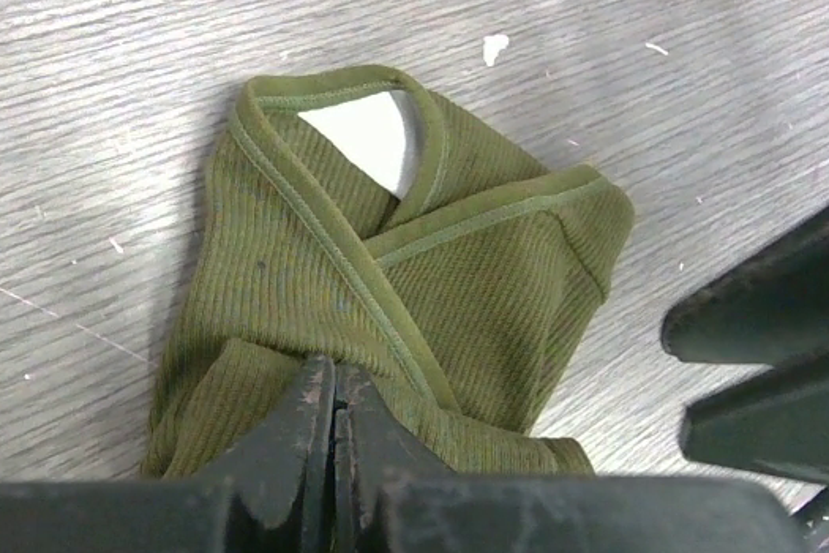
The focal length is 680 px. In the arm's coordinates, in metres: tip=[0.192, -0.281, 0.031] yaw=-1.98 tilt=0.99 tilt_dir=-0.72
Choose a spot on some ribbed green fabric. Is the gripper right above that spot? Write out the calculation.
Ribbed green fabric: at (442, 286)
Where the gripper would land: (298, 374)
Offset right in the image ≈ 0.036 m
Offset up in the image ≈ 0.022 m
Image right, in the arm's axes = (cos(yaw), sin(yaw)) = (cos(-1.98), sin(-1.98)) = (-0.398, -0.917)
Image up, in the arm's axes = (-sin(yaw), cos(yaw)) = (0.917, -0.398)
Move = offset right · image right + offset up · image up = 0.036 · (-0.398, -0.917) + 0.022 · (0.917, -0.398) = (0.006, -0.042) m
New position = tip + move = (0.192, -0.281) + (0.006, -0.042) = (0.198, -0.323) m
Length of the move = √(0.006² + (-0.042)²) = 0.042 m
Lined up (within 0.02 m)? 0.042 ≥ 0.02, so no
